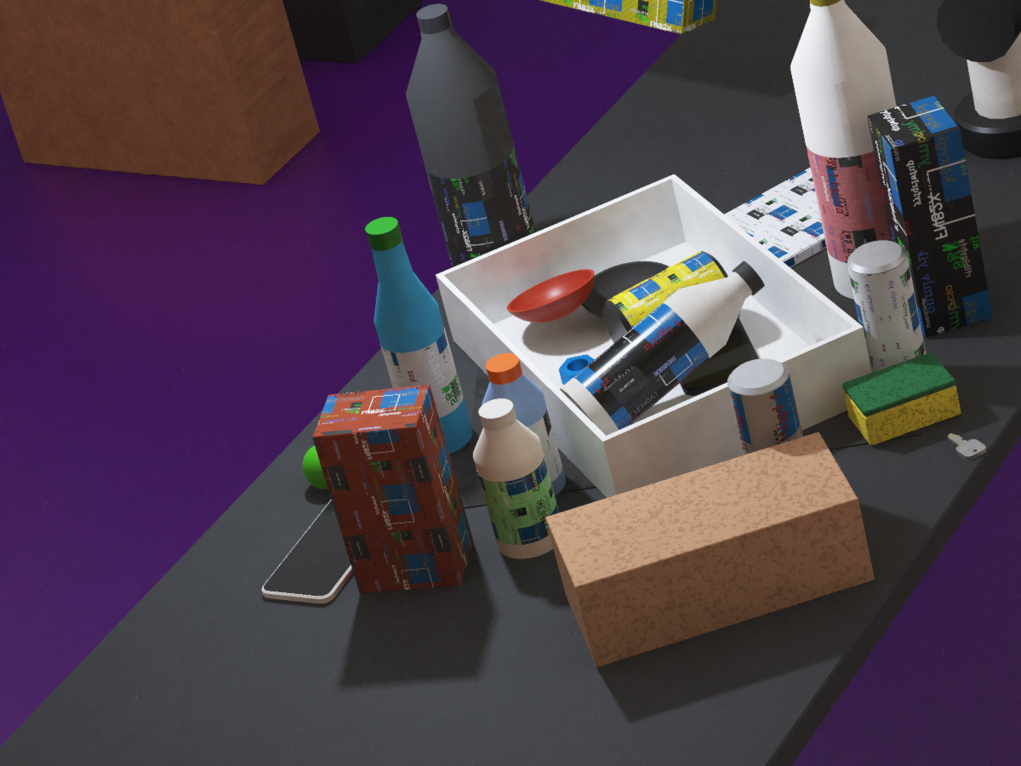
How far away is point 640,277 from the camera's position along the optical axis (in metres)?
3.27

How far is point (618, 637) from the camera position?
109.28 inches

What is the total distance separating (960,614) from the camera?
4138mm

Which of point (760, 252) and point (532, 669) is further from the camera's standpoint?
point (760, 252)

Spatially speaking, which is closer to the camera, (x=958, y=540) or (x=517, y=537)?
(x=517, y=537)

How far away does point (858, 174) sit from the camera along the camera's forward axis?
3098 millimetres

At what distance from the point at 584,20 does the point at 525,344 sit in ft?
8.52

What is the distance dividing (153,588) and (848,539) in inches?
25.68

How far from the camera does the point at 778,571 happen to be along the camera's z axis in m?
2.78

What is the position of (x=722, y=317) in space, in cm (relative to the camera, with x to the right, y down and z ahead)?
(19.0, -5.9, 303.8)

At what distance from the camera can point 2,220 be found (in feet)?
18.44

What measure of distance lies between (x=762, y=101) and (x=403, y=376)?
0.67 meters

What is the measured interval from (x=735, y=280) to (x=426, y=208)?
2300 millimetres

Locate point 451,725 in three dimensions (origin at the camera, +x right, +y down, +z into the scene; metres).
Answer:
(-0.048, 0.280, 2.764)

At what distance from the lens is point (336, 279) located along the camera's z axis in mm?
5195

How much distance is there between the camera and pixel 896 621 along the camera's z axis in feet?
13.63
